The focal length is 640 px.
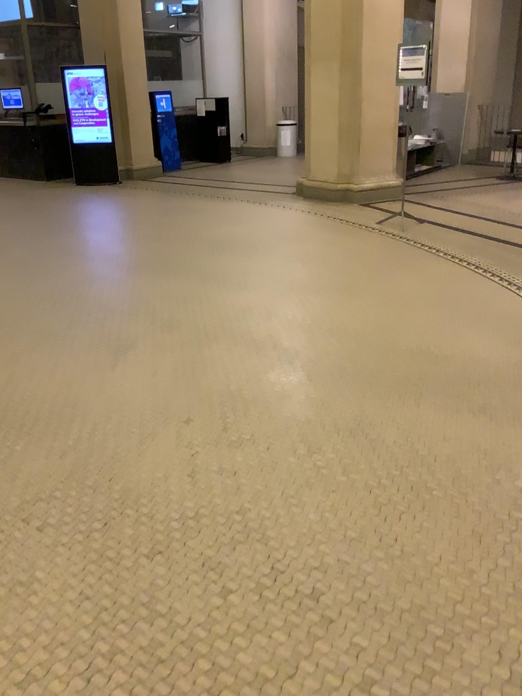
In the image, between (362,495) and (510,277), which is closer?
(362,495)

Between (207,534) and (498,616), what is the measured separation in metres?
0.97

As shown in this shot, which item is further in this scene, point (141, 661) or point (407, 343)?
point (407, 343)

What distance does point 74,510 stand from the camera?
242 cm

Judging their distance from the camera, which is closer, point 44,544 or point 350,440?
point 44,544

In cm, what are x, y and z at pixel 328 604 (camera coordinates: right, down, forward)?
(20, 77, 197)

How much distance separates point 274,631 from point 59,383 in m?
2.04

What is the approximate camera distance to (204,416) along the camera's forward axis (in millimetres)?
3097

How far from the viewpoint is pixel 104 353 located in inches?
151

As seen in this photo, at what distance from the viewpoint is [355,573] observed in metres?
2.08

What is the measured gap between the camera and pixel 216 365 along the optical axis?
143 inches

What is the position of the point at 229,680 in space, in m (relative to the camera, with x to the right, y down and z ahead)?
(-0.08, 0.88, 1.73)

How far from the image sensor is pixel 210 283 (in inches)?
196

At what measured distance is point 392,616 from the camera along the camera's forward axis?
192 centimetres

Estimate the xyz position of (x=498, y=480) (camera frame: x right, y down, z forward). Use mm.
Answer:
(931, 518, 2540)

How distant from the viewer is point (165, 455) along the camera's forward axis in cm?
278

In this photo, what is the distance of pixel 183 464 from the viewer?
2707 mm

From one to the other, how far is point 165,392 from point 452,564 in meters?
1.73

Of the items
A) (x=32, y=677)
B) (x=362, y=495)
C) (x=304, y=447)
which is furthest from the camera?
(x=304, y=447)

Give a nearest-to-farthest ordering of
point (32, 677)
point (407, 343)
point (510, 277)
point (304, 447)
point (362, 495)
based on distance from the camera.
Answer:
point (32, 677) < point (362, 495) < point (304, 447) < point (407, 343) < point (510, 277)

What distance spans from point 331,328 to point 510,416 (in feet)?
4.44

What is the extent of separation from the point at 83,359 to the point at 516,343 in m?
2.53

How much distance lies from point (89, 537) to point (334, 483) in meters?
0.94
